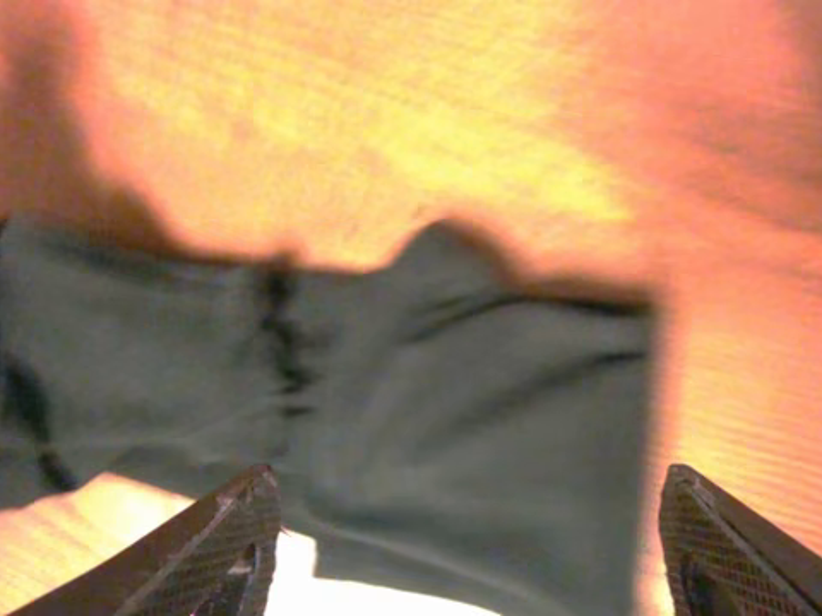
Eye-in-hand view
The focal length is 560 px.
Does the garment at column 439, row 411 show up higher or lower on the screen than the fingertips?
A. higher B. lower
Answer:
A
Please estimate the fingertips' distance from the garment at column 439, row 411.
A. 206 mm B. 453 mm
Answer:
A
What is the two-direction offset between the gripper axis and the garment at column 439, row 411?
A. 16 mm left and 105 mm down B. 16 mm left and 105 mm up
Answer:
A
